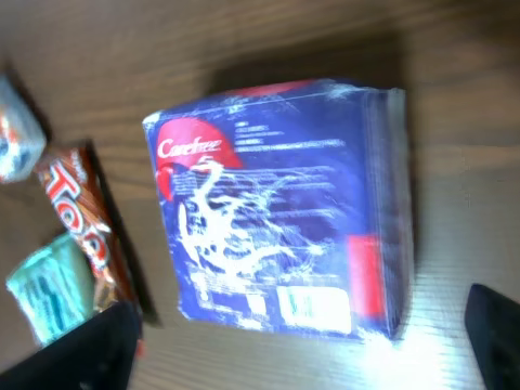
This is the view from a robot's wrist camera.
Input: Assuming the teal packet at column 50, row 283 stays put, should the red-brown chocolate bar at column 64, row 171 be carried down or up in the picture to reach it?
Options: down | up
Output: down
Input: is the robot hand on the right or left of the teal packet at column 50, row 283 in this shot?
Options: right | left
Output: right
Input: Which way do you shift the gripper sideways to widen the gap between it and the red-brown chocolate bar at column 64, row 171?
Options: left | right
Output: right
